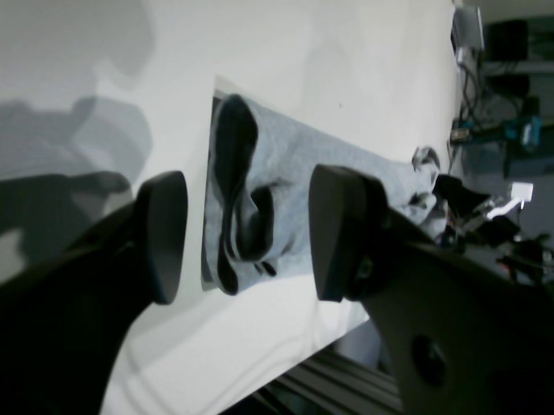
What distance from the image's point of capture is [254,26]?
9.15 inches

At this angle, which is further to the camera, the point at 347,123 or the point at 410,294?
the point at 347,123

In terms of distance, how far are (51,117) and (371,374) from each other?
20.20 inches

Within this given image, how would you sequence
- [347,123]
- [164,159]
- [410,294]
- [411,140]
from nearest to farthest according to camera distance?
[410,294]
[164,159]
[347,123]
[411,140]

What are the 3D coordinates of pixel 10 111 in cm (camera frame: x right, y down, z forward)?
(-10.9, -3.9, 12.1)

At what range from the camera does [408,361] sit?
0.241 ft

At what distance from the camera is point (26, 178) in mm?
129

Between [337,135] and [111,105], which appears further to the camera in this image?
[337,135]

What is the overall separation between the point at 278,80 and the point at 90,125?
159 mm

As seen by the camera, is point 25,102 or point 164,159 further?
point 164,159

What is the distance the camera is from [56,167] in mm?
138

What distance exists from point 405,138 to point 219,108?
401 mm

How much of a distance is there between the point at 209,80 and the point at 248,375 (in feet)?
0.84

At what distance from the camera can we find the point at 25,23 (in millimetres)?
121

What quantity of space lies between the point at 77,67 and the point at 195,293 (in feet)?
0.51

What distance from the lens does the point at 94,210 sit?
0.505ft

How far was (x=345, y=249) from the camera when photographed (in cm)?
8.4

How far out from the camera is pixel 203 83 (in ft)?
0.66

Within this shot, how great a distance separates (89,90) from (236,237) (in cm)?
12.9

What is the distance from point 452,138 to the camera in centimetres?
75.6

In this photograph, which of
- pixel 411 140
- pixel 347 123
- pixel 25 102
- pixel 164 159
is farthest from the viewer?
pixel 411 140

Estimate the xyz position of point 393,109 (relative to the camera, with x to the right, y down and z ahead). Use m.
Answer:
(0.165, -0.139, 0.460)

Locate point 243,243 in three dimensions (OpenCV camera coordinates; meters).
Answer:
(-0.025, 0.027, 0.233)
